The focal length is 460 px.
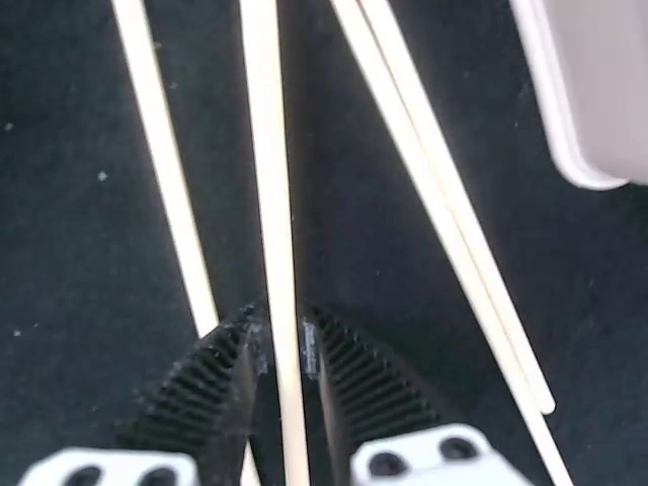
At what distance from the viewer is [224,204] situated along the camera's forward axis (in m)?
0.124

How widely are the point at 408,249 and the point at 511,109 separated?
1.91 inches

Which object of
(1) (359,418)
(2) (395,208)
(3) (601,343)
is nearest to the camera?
(1) (359,418)

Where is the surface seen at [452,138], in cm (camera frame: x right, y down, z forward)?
(3.7, -2.8, 12.9)

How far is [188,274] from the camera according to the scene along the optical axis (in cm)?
12.8

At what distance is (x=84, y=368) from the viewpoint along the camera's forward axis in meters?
0.131

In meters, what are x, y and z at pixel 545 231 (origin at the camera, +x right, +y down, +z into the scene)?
(0.070, -0.002, 0.143)

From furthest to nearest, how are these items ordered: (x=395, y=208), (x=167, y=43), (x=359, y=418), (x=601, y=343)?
1. (x=601, y=343)
2. (x=395, y=208)
3. (x=167, y=43)
4. (x=359, y=418)

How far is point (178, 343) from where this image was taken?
0.134 metres

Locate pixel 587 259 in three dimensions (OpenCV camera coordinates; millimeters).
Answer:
(87, 7, 149)

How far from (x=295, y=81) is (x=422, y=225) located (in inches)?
2.15

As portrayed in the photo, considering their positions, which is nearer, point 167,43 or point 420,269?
point 167,43

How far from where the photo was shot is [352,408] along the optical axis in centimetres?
9.0

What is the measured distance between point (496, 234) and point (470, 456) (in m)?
0.079

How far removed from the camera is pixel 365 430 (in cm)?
8.5

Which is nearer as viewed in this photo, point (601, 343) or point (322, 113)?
point (322, 113)

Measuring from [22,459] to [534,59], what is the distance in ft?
0.610

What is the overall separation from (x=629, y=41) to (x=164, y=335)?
0.134m

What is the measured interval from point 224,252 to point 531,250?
0.094 m

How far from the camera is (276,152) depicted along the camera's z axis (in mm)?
122

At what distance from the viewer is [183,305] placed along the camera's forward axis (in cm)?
13.0

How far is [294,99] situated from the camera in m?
0.119
